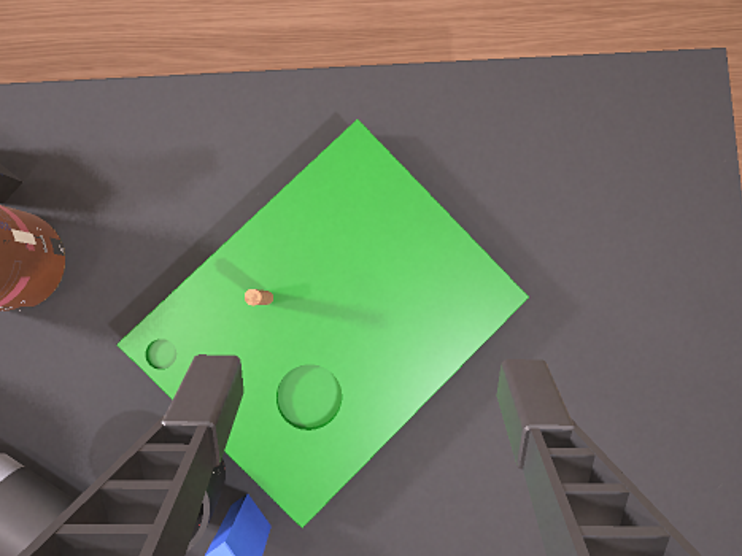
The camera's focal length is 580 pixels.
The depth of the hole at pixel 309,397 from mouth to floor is 9 mm.
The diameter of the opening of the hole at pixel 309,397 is 41 mm.
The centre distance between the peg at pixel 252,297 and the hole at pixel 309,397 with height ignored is 68 mm.
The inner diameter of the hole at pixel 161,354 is 19 mm.
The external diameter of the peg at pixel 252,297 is 9 mm.
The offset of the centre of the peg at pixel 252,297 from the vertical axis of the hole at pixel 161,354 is 72 mm.
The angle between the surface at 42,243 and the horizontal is 90 degrees.
